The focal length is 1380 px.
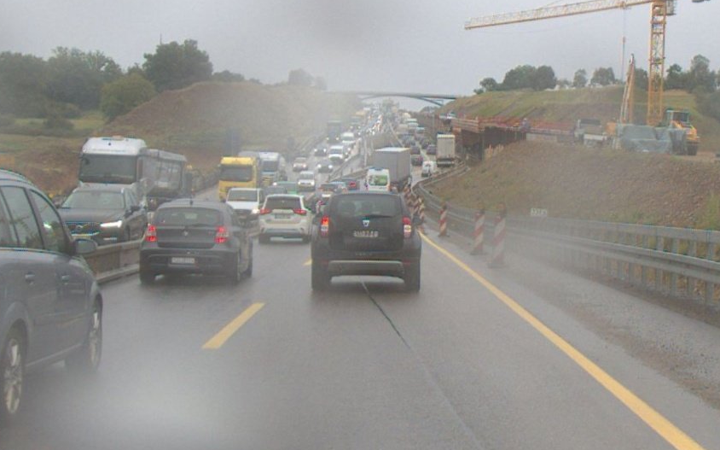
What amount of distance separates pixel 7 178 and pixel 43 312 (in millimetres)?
788

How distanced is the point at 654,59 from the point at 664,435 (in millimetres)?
2401

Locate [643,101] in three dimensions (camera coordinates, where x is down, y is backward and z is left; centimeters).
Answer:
(-80, -928, -193)

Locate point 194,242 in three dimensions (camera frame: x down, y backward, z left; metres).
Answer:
(0.29, -23.11, 2.75)

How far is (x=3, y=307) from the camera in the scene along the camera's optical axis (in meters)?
8.01

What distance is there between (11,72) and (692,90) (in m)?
4.40

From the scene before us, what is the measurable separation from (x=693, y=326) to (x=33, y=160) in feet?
14.5

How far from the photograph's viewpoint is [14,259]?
797 cm

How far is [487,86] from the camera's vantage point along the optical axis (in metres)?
41.0

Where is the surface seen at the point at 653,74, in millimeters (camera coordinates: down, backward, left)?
(-971, -9270, -1991)

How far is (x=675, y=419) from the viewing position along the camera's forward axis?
30.4 feet

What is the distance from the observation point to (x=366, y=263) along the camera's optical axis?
2173 centimetres

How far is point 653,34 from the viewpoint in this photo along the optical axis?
9193mm

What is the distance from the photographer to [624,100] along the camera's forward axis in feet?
30.2

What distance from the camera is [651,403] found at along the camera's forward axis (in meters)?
10.4

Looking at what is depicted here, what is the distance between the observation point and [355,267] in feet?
71.7

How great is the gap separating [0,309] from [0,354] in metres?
0.41
